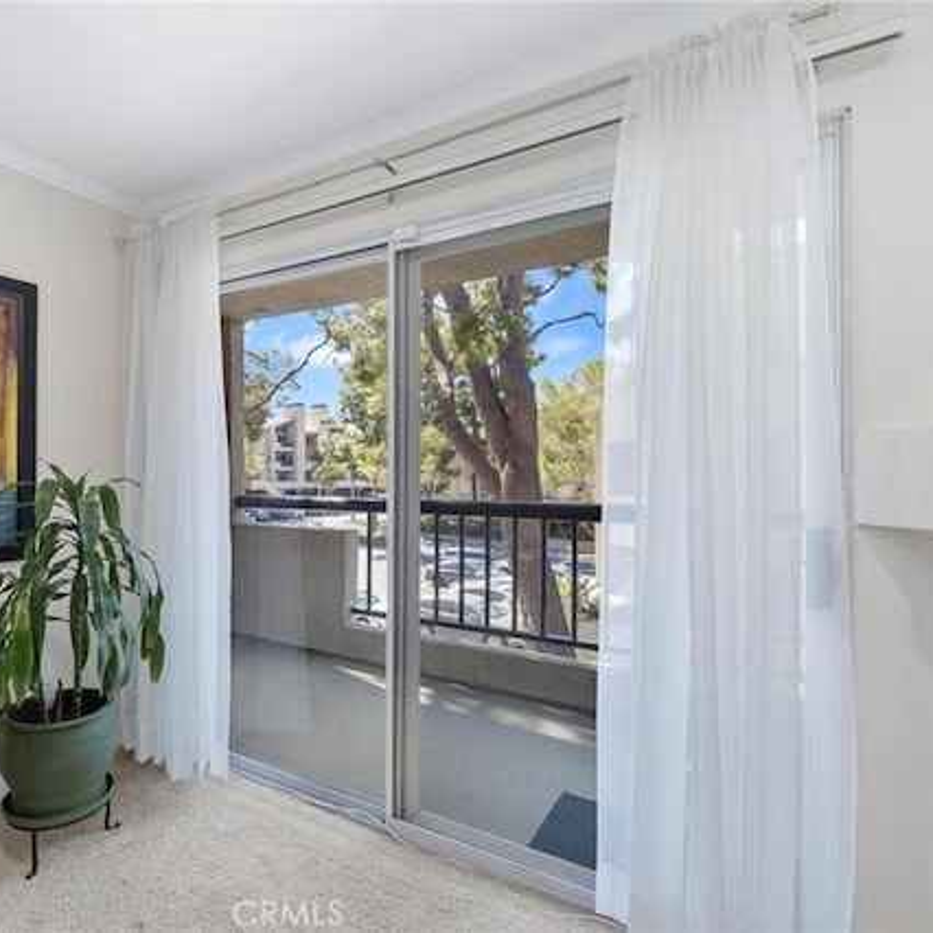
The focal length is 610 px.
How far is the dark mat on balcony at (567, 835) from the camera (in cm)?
196.4
